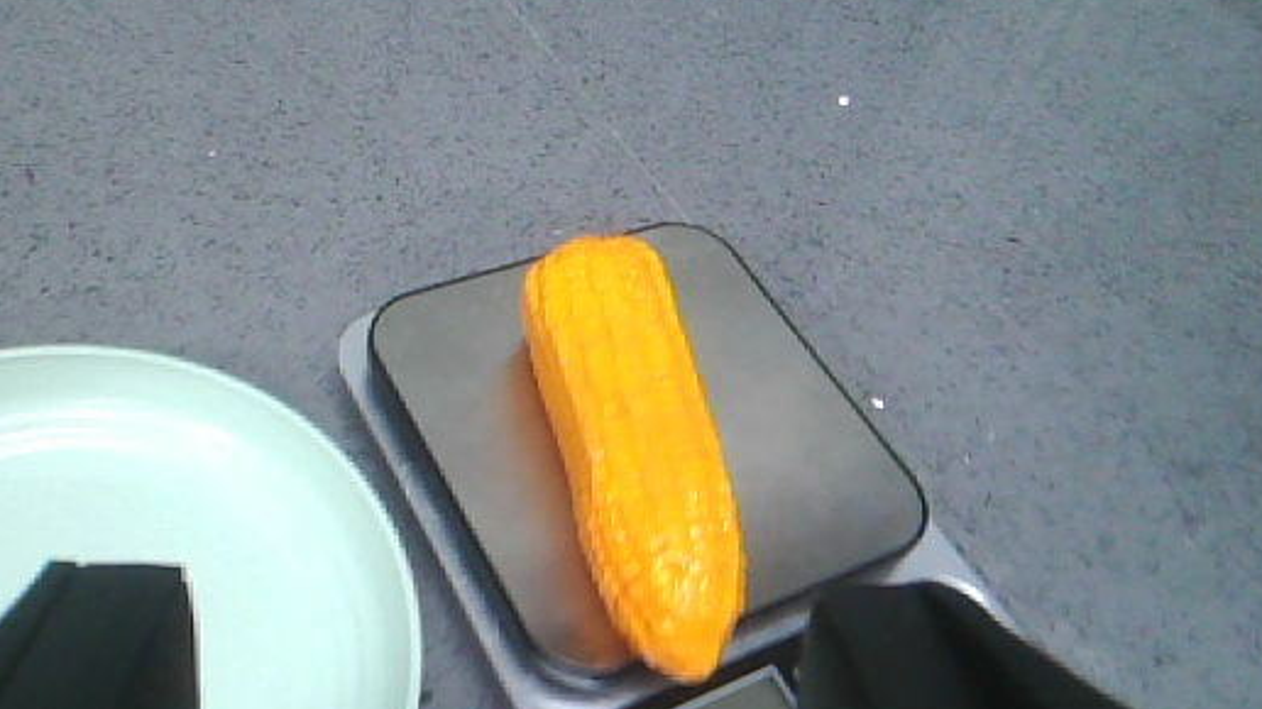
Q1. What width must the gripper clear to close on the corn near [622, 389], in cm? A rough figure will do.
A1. 4 cm.

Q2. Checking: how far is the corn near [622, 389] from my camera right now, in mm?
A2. 321 mm.

